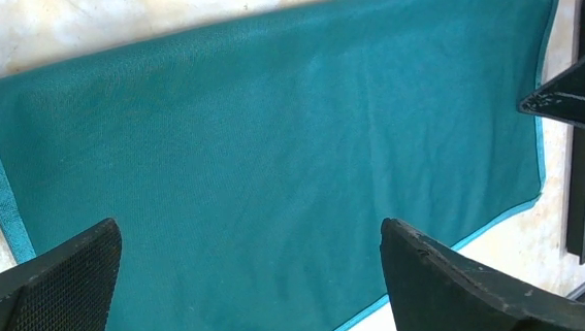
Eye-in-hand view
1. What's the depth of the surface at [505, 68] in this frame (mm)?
429
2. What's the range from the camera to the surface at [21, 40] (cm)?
18.4
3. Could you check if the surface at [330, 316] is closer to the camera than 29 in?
yes
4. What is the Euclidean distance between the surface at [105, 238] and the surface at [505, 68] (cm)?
40.6
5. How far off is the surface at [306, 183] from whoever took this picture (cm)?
30.0
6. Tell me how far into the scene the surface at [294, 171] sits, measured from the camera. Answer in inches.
11.5
